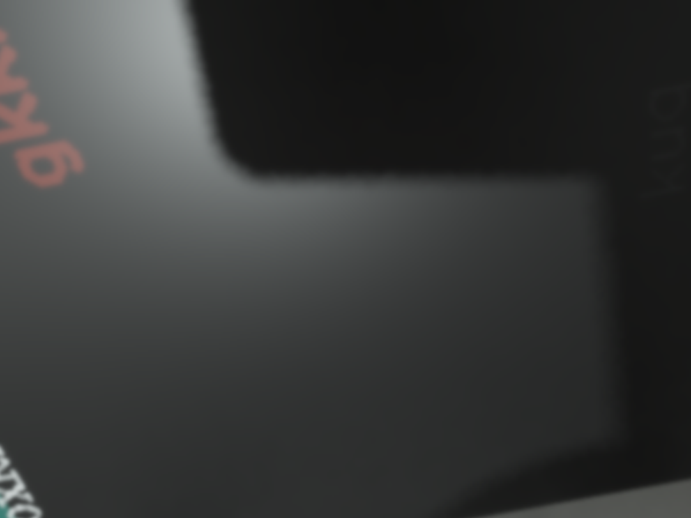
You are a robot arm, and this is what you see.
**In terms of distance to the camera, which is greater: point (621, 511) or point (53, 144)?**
Point (621, 511).

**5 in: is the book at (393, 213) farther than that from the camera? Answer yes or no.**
No.

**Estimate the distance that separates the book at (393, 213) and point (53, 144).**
1.4 in.

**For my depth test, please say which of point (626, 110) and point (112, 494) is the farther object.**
Point (112, 494).

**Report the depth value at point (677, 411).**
2.8 in.

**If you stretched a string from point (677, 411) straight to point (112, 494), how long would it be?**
3.0 in.

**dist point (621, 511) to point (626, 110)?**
3.0 in.

